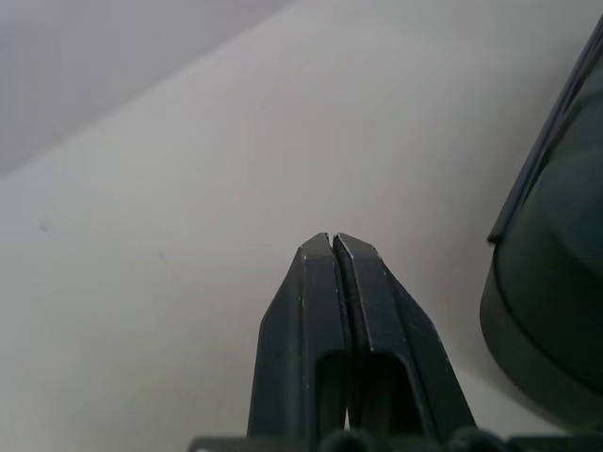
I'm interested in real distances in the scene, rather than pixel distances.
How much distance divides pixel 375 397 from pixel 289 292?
0.079 ft

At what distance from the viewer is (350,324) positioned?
0.214ft

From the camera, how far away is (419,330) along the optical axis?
0.064 meters

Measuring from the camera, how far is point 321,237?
0.299ft

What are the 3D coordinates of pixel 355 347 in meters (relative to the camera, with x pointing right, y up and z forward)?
(0.009, -0.020, 0.062)

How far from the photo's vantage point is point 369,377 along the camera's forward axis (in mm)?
63

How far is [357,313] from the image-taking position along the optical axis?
0.214 ft

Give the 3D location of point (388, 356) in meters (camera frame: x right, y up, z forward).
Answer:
(0.014, -0.020, 0.059)

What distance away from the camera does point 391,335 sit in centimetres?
6.2

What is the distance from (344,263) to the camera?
7.8cm

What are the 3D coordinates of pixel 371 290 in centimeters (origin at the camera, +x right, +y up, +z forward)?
(1.3, -1.1, 6.8)

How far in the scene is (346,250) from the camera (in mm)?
80

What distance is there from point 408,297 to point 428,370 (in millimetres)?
15

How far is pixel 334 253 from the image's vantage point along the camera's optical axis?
0.079 metres
